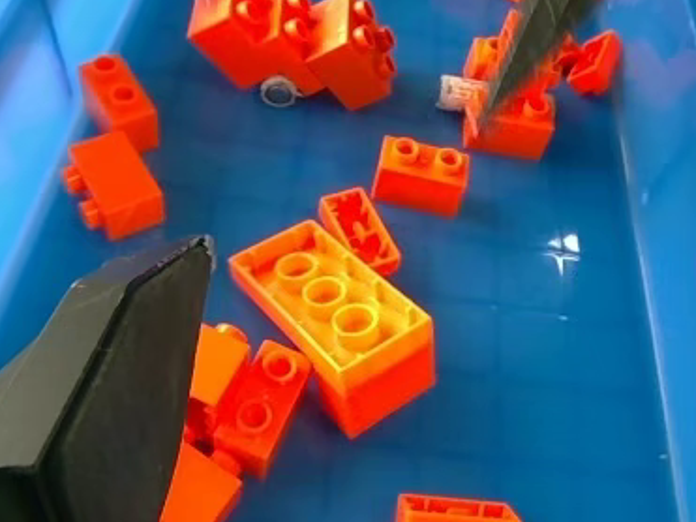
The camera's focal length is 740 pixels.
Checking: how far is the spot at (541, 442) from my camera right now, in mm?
about 224 millimeters
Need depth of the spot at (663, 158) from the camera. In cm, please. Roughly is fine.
about 25 centimeters
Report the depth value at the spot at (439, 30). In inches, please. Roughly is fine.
about 13 inches
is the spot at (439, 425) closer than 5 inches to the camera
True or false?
false
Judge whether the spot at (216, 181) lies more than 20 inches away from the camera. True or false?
false
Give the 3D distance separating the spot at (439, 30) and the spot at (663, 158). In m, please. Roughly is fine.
about 0.12 meters
